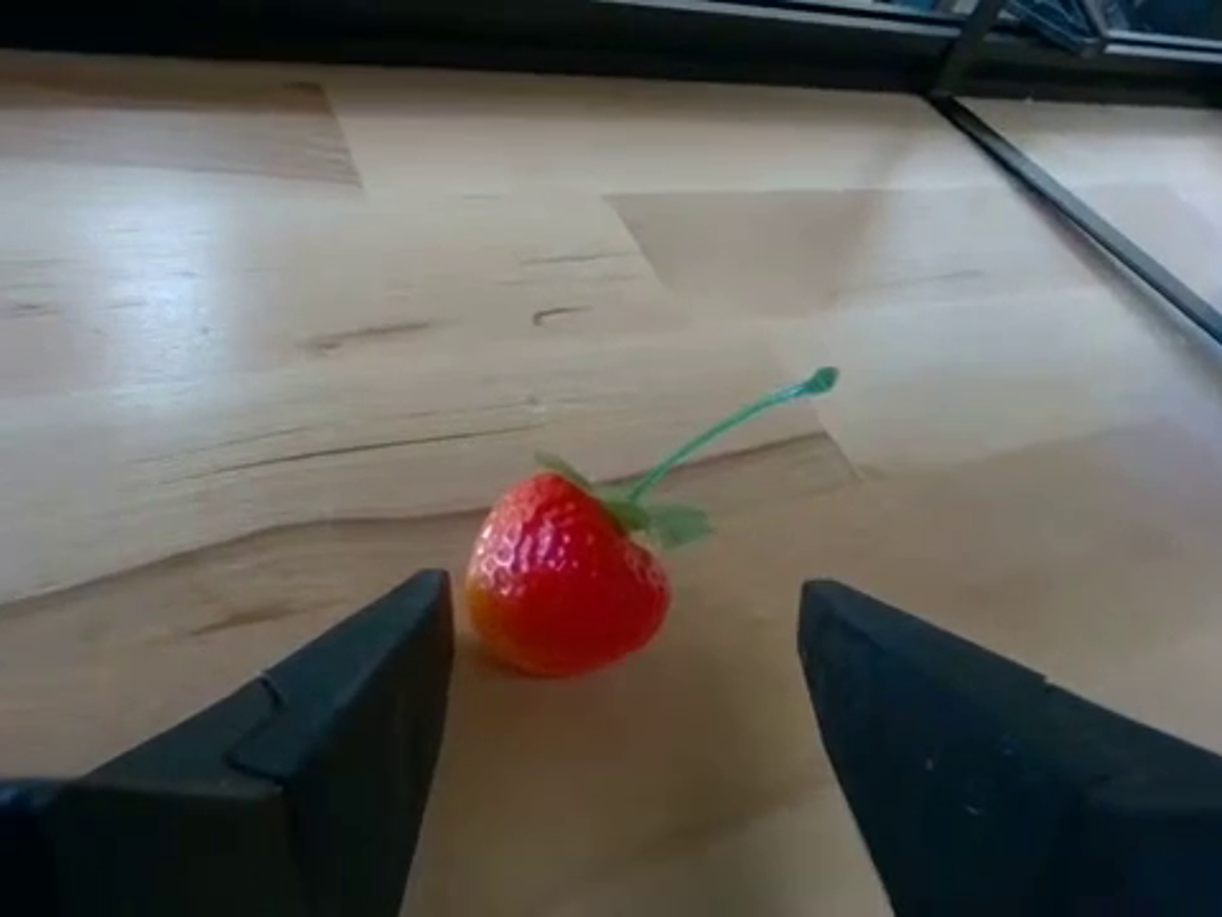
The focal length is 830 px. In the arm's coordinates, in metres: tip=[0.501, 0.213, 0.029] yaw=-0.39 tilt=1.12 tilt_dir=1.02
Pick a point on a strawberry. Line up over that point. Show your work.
Strawberry: pixel (566, 574)
Going straight down, the gripper lands at: (628, 609)
Offset right in the picture ≈ -0.012 m
Offset up in the picture ≈ -0.003 m
Picture right, in the arm's axes = (cos(yaw), sin(yaw)) = (cos(-0.39), sin(-0.39)) = (0.925, -0.380)
Picture up, in the arm's axes = (-sin(yaw), cos(yaw)) = (0.380, 0.925)
Move = offset right · picture right + offset up · picture up = -0.012 · (0.925, -0.380) + (-0.003) · (0.380, 0.925) = (-0.012, 0.002) m
Target = tip + move = (0.501, 0.213) + (-0.012, 0.002) = (0.489, 0.215) m
Length of the move = √((-0.012)² + 0.002²) = 0.012 m
Lined up to begin with (within 0.02 m)? 0.012 < 0.02, so yes
